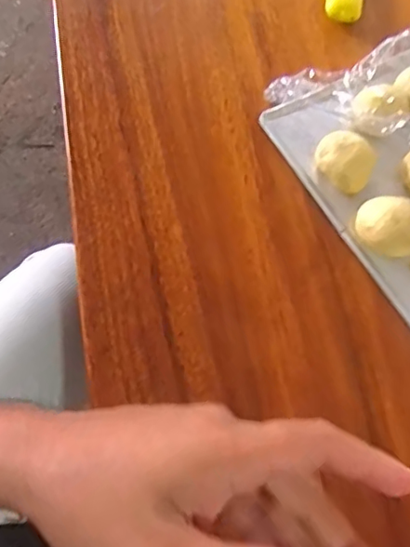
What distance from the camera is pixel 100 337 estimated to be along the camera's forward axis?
39.5 centimetres

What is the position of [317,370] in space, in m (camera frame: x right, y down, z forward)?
(0.074, 0.062, 0.398)

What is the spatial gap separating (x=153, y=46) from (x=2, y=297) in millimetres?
308

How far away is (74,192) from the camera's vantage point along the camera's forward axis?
1.411ft

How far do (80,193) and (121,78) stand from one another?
0.122m

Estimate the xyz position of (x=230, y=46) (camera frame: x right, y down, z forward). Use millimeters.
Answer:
(24, -211, 495)

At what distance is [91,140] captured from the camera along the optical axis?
44.6 centimetres

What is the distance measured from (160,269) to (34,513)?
203 millimetres

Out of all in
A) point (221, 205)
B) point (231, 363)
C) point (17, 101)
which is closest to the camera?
point (231, 363)

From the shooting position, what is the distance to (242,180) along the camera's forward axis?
44.6cm

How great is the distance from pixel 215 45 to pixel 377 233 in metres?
0.230

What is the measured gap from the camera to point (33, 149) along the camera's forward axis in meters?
1.375

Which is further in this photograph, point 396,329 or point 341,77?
point 341,77

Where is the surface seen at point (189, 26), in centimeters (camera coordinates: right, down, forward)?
(-1.5, -23.8, 50.4)

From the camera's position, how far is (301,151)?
45.9 centimetres

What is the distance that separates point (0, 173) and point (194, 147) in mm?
1002

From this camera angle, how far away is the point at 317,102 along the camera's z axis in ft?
1.545

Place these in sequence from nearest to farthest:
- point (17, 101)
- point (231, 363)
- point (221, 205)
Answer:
point (231, 363) → point (221, 205) → point (17, 101)

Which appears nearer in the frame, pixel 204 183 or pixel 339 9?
pixel 204 183

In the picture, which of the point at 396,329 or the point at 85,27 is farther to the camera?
the point at 85,27

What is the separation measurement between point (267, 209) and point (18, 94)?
1.227 metres

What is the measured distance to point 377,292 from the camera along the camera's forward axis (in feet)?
1.359

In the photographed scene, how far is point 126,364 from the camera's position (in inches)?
15.43
